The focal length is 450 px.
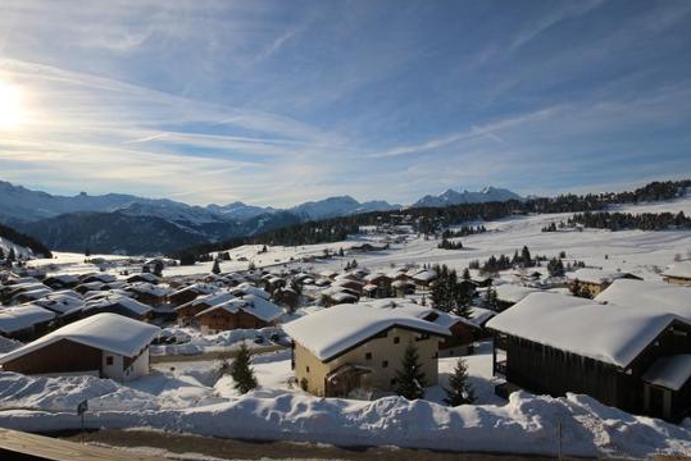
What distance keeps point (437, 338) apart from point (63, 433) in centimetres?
1859

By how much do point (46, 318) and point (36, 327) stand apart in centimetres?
218

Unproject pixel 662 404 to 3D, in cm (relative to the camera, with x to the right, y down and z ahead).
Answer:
(1409, 773, 1970)

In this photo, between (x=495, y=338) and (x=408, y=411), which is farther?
(x=495, y=338)

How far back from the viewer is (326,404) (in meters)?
12.6

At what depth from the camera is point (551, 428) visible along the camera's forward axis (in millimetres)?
11330

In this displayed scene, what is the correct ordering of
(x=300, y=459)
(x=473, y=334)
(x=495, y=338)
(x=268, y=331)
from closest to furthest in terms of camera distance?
(x=300, y=459), (x=495, y=338), (x=473, y=334), (x=268, y=331)

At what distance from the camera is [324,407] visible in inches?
487

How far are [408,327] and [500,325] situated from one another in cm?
501

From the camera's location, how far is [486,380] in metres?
25.9

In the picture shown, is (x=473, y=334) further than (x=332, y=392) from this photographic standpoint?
Yes

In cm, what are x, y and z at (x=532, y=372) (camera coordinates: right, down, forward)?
(954, 722, 2268)

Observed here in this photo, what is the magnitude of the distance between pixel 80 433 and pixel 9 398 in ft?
17.5

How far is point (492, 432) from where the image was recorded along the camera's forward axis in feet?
36.8

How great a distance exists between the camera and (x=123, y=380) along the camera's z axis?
26.8 metres

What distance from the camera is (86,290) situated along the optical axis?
254 ft

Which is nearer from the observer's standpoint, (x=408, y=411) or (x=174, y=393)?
(x=408, y=411)

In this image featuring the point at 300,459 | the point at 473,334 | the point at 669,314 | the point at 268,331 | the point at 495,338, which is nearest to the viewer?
the point at 300,459

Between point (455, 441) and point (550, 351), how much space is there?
1303 centimetres

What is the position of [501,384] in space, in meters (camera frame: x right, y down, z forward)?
(8.49, 8.38, 24.20)

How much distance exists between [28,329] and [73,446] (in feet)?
183

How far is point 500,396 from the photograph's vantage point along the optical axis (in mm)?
23594

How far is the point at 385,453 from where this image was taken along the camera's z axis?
10679 millimetres
